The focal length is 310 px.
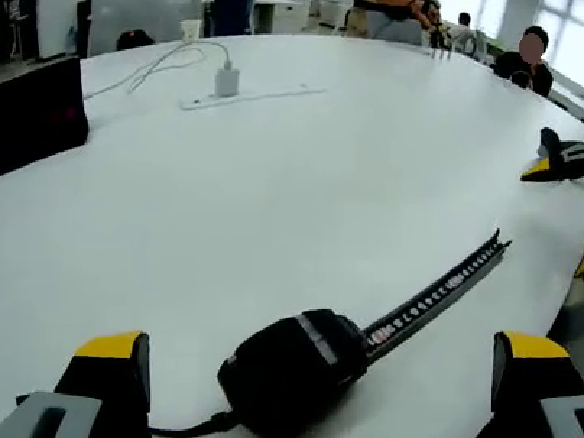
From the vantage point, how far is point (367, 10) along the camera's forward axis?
1304mm

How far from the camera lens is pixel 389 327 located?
23.0cm

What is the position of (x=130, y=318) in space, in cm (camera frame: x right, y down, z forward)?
(-13.4, 8.3, 21.9)

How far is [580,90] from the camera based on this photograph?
2764mm

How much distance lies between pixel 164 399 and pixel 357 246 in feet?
0.75

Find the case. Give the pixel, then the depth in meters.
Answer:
[297, 372], 0.130 meters

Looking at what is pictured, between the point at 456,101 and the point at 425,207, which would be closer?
the point at 425,207

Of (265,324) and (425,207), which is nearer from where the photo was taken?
(265,324)

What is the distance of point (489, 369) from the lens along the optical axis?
205 mm

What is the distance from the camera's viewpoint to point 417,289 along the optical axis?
269 mm

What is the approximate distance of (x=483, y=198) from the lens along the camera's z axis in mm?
391

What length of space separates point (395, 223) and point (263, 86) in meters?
0.43

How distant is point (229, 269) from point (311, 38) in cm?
115.6

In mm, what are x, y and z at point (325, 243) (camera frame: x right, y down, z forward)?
(34, 25, 304)

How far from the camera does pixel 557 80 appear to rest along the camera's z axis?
3070 mm

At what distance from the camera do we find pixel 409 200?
0.37 m

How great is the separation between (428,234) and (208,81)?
1.769ft

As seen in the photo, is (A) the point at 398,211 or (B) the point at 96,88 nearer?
(A) the point at 398,211
